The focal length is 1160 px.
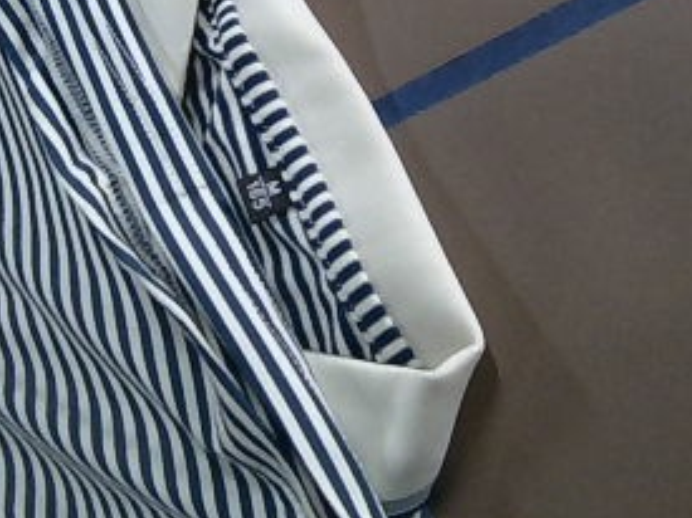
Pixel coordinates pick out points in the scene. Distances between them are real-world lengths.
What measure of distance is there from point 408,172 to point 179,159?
69mm

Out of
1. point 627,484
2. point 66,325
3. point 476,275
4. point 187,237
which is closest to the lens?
point 627,484

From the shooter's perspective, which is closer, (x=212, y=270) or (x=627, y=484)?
(x=627, y=484)

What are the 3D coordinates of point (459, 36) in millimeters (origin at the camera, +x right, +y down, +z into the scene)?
(32, -62, 319)

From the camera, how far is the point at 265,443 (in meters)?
0.30

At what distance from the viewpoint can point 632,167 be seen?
28.9 centimetres

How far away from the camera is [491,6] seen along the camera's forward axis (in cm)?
31.6

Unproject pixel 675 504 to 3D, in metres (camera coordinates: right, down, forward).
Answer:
(0.075, 0.055, 0.272)

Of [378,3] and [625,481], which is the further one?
[378,3]

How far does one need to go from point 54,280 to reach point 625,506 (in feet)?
0.59

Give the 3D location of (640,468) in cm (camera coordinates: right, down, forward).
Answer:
(6.8, 4.8, 27.7)

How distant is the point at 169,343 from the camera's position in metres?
0.34

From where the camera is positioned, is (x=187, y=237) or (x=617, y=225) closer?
(x=617, y=225)

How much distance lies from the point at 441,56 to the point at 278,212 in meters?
0.06

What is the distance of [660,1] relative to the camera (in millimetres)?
292

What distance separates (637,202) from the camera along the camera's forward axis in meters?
0.29

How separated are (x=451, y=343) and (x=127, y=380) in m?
0.10

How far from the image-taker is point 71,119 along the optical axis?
14.16 inches

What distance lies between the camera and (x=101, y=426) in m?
0.34

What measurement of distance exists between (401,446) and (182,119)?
0.388ft

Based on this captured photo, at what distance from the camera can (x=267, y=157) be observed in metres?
0.33

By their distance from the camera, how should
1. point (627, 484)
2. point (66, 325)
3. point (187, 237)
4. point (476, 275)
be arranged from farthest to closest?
point (66, 325)
point (187, 237)
point (476, 275)
point (627, 484)

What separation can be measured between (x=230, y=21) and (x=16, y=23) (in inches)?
3.35
